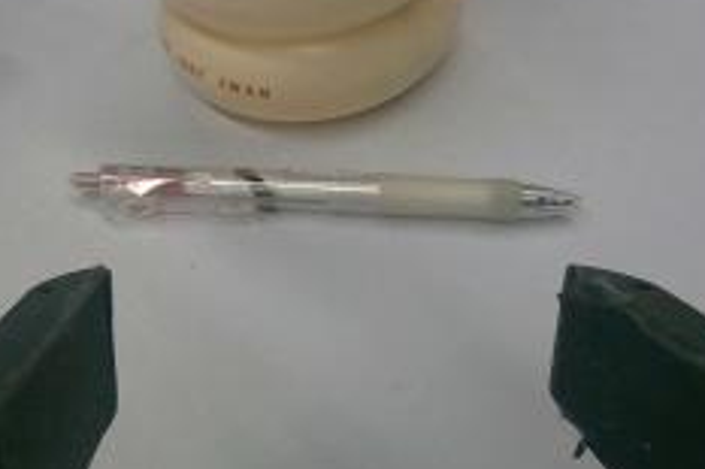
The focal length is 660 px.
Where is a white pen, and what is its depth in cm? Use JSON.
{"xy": [143, 189], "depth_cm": 19.6}
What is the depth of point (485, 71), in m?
0.217
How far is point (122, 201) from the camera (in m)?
0.199
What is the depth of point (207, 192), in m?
0.191
